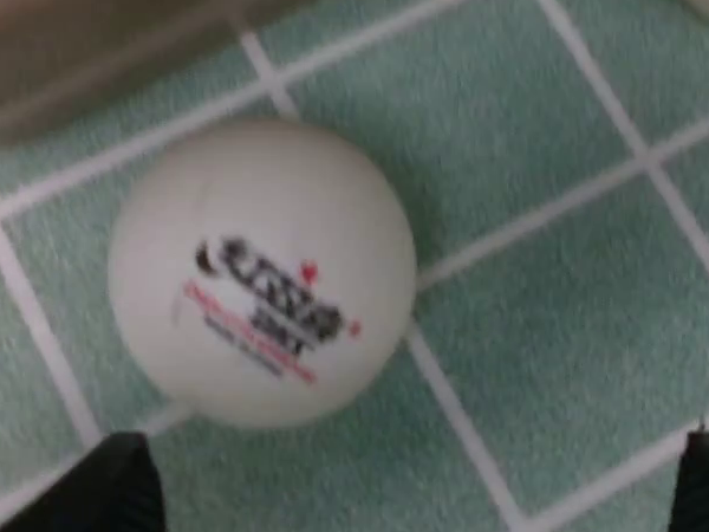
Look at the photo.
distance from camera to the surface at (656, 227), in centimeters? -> Roughly 17.0 cm
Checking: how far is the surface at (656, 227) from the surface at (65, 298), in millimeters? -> Roughly 93 mm
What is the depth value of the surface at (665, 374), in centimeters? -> Roughly 16.3 cm
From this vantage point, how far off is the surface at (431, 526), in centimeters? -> Roughly 15.6 cm
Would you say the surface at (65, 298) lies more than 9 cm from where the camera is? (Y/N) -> Y
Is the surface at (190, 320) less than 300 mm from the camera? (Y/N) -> Y
